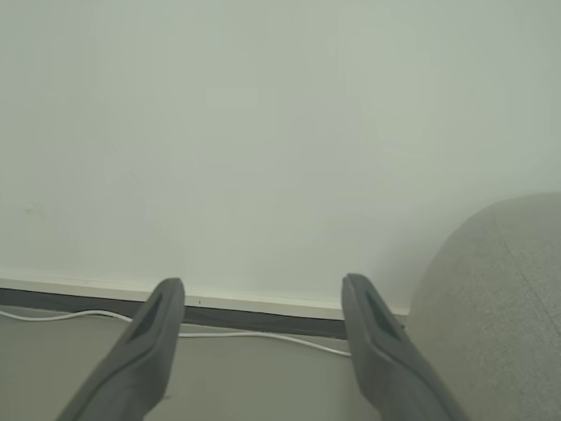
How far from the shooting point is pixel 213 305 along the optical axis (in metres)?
0.655

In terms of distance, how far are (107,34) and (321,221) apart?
1.163 ft

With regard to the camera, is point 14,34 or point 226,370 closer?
point 14,34

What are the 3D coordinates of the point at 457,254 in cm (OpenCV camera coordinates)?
(15.4, 3.9, 35.4)

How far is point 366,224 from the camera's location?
558mm

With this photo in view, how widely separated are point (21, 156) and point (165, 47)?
0.943ft

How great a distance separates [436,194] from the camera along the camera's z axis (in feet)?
1.718

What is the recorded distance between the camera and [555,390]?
0.640 feet

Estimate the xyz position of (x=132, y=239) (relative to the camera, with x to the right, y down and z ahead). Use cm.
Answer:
(-24.1, 4.6, 62.2)

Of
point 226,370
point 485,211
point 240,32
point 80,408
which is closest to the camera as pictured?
point 80,408

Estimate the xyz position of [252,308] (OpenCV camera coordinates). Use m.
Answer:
(-0.049, 0.165, 0.648)

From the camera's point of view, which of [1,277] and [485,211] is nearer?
[485,211]

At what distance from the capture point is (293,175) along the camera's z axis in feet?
1.747

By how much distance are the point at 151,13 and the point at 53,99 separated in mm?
183

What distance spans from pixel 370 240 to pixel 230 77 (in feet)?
0.944

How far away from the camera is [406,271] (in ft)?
1.937

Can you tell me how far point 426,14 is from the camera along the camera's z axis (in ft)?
1.402

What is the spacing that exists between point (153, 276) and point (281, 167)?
0.305 meters

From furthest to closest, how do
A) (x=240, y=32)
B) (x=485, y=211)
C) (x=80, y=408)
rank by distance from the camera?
(x=240, y=32), (x=485, y=211), (x=80, y=408)

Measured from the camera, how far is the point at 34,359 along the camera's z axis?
60.8 centimetres

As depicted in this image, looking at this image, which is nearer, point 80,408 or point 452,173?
point 80,408

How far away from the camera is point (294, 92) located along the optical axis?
480mm
